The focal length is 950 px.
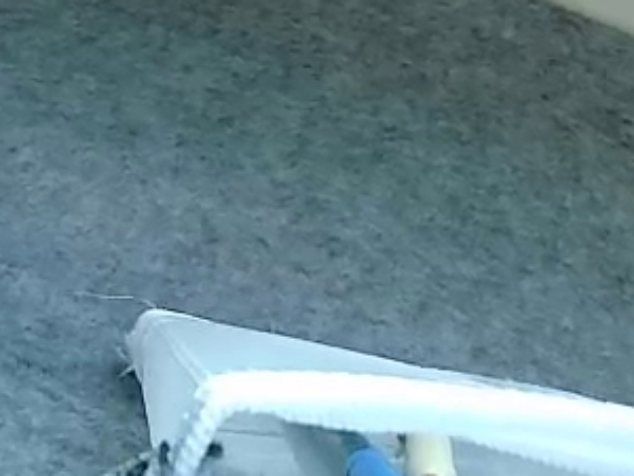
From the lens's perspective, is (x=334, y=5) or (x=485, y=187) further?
(x=334, y=5)

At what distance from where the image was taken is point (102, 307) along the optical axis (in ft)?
1.060

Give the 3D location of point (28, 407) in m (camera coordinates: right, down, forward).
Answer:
(-0.093, 0.054, 0.296)

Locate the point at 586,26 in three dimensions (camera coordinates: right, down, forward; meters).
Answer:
(0.120, -0.094, 0.464)

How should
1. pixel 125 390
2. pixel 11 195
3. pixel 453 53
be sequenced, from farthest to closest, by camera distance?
pixel 453 53 → pixel 11 195 → pixel 125 390

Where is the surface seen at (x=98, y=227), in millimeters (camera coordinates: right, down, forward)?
(-79, -4, 342)

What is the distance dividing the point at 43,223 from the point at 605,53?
0.867 feet

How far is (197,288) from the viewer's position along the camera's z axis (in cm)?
33.6

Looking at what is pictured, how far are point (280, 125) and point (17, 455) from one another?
0.171 meters

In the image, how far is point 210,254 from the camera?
0.345 metres

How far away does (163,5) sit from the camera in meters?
0.416

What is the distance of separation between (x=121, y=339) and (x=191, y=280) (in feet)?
0.114

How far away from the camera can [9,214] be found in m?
0.337

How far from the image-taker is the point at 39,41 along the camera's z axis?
0.389 meters

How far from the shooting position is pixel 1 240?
331 millimetres

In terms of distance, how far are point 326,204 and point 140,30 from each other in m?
0.112

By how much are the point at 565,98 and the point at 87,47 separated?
0.667 ft

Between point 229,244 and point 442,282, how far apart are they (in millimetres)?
80

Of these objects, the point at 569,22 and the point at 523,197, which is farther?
the point at 569,22

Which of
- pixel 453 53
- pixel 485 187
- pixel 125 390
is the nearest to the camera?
pixel 125 390

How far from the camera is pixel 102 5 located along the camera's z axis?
1.340 ft

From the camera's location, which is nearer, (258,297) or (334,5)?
(258,297)

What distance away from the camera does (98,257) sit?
1.098ft
